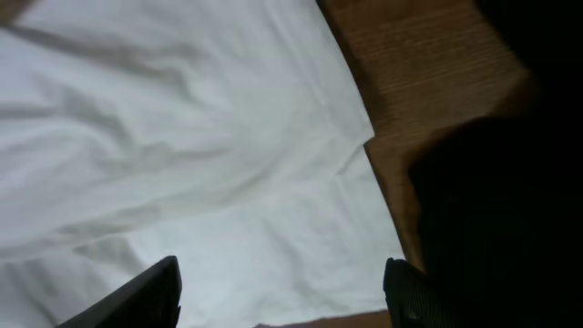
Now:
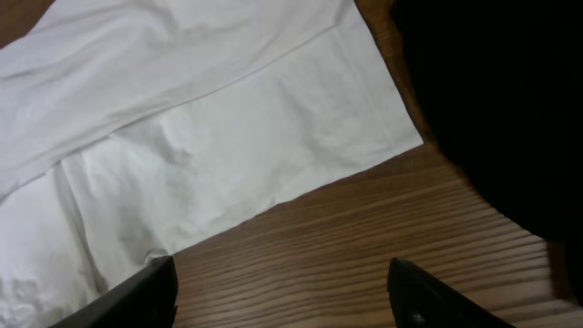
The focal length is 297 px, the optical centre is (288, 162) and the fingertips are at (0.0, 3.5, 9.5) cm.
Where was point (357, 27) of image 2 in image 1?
[365, 180]
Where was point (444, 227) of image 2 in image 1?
out of view
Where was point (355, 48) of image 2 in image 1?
[360, 201]
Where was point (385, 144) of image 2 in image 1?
[381, 295]
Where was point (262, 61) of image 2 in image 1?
[245, 197]
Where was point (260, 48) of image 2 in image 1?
[243, 183]
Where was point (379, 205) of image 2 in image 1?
out of view
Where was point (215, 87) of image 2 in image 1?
[186, 215]
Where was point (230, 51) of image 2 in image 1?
[203, 180]
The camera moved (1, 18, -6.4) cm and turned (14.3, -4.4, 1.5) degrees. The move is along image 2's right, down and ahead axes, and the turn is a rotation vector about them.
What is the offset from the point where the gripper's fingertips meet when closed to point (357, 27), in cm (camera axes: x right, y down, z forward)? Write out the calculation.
Match in image 1: (365, 180)
Lens distortion: small
With the camera's turn undone = (365, 180) rotated by (-14.3, 4.4, -1.5) degrees = (396, 256)
Parallax in y = 256 - 27 = 229 px
Pixels from centre = 256 - 162 = 94 px
Depth = (focal length * move down - pixels from centre * move ahead) / parallax = (297 * 18 - 94 * (-6.4)) / 229 = (5346 - (-601.6)) / 229 = 5947.6 / 229 = 26.0 cm
Right of the camera = (x - centre x) * depth / focal length = (357 - 288) * 26.0 / 297 = 6.0 cm
Down from the camera = (y - centre y) * depth / focal length = (27 - 162) * 26.0 / 297 = -11.8 cm
Offset = (right, down, depth) - fingertips = (6.0, -11.8, 26.0) - (0.0, 3.5, 9.5) = (6.0, -15.3, 16.5) cm
Is that point where the fingertips would close? no
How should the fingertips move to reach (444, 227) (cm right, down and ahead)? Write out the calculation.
Match in image 1: out of view, so can't triangulate
Depth ≈ 26.7 cm
Right of the camera = (x - centre x) * depth / focal length = (444 - 288) * 26.7 / 297 = 14.0 cm
Down from the camera = (y - centre y) * depth / focal length = (227 - 162) * 26.7 / 297 = 5.8 cm
Offset = (right, down, depth) - fingertips = (14.0, 5.8, 26.7) - (0.0, 3.5, 9.5) = (14.0, 2.3, 17.2) cm
Is that point where the fingertips would close? no
